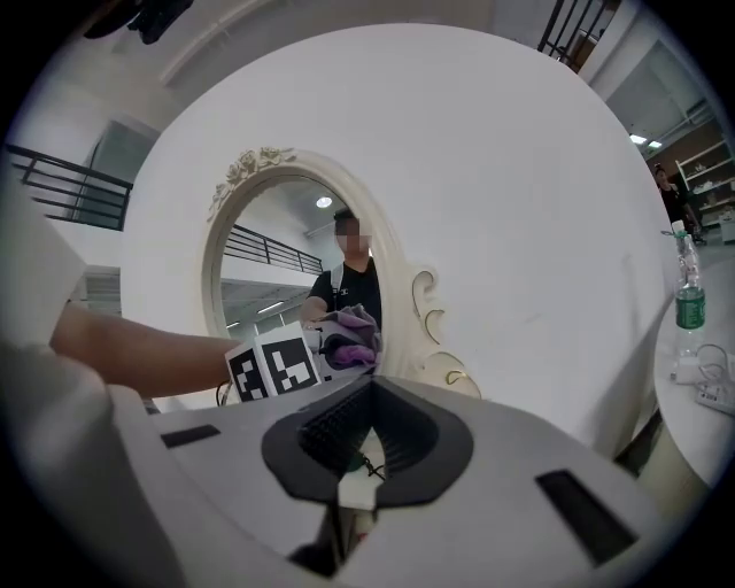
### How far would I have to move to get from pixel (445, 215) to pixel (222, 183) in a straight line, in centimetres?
Looks like 54.2 centimetres.

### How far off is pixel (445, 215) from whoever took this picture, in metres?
Pixel (445, 215) sits about 0.256 metres away.

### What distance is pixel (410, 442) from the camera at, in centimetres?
Estimated at 6.7 centimetres.

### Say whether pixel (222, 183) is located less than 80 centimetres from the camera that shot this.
Yep

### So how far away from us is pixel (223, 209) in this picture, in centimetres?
It's 35.2 centimetres away.

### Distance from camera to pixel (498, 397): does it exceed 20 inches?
Nope

